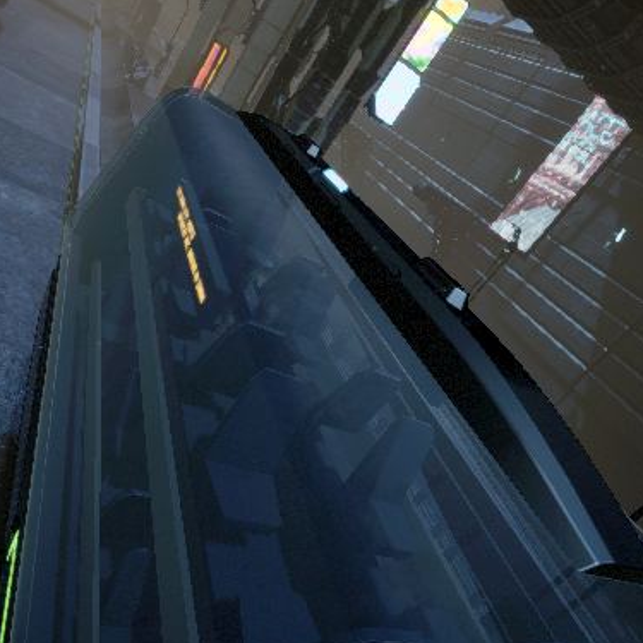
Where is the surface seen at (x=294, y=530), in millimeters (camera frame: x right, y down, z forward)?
(-229, 1549, 4162)

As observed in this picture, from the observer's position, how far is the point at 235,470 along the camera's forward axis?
3.51m

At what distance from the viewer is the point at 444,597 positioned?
4.08 metres

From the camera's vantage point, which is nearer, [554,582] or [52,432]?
[52,432]

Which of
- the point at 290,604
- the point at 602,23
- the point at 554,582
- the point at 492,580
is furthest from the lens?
the point at 602,23

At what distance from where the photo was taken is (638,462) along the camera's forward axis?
59.3ft

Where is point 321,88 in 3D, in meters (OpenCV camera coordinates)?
(-0.06, -5.46, 12.64)

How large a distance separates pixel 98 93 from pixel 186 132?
2234cm

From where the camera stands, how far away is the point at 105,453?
5.39m

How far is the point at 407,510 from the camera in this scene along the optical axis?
457cm

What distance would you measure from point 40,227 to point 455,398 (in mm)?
14097

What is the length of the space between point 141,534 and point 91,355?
176 centimetres

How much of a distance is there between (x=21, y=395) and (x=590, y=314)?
60.9 feet

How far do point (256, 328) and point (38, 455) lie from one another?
270 centimetres

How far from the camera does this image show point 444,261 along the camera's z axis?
26.8 meters

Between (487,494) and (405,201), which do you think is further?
(405,201)

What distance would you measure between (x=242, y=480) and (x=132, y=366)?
10.3ft

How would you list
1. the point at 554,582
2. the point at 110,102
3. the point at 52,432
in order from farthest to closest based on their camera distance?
the point at 110,102, the point at 554,582, the point at 52,432

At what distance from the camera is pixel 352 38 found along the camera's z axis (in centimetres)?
1219

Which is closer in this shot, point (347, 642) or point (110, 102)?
point (347, 642)

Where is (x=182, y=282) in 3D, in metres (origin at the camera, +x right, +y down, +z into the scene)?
(-1.33, -0.38, 5.04)

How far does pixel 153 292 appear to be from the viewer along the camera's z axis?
29.0ft

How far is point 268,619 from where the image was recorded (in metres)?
2.78
